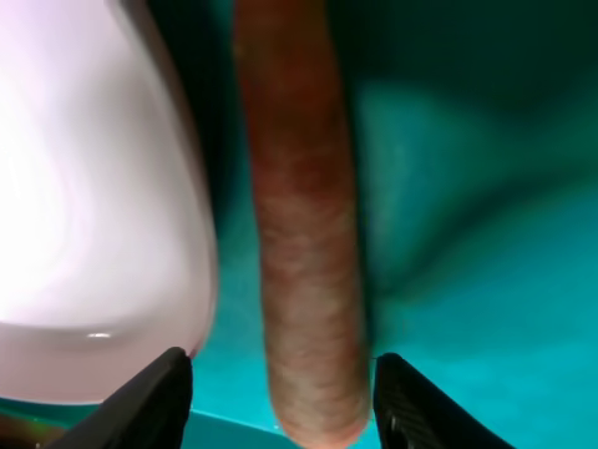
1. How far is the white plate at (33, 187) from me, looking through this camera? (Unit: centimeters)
~9.9 centimeters
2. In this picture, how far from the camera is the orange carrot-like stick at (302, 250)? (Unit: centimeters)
~7.1 centimeters
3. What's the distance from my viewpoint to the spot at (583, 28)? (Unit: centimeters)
~6.1 centimeters
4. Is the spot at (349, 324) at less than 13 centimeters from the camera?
Yes
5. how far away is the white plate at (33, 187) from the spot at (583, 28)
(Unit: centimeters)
~11.7 centimeters
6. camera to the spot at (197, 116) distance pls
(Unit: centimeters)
~8.0 centimeters
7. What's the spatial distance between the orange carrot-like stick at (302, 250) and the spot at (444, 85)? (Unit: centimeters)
~3.7 centimeters
